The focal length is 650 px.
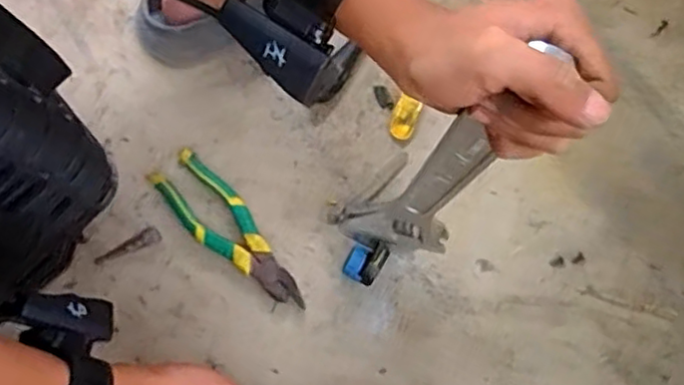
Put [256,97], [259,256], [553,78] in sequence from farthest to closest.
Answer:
[256,97]
[259,256]
[553,78]

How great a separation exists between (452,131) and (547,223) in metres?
0.311

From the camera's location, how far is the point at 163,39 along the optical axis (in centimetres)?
67.4

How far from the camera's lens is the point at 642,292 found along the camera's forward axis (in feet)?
2.118

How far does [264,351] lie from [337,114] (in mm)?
256

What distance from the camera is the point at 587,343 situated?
2.069 ft

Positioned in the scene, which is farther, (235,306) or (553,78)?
(235,306)

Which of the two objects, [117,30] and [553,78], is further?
[117,30]

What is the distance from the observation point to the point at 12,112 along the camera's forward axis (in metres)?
0.500

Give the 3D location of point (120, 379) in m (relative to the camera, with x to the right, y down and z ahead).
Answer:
(-0.154, 0.130, 0.449)

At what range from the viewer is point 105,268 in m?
0.626

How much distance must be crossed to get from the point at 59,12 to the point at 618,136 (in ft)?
2.017

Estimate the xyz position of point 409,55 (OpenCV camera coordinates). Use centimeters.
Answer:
(3.3, -6.7, 31.7)

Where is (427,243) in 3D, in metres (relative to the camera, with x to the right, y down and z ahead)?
(0.074, 0.044, 0.558)

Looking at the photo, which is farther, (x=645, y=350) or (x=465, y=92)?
(x=645, y=350)

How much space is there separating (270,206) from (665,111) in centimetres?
43.9

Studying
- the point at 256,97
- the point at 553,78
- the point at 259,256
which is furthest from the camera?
the point at 256,97

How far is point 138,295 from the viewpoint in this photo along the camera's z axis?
62.3 cm

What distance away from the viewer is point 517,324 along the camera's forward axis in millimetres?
634

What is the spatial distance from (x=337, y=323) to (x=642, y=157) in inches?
14.46

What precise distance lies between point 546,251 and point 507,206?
0.196ft

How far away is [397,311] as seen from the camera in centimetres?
63.1

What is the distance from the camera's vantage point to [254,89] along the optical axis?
698 mm
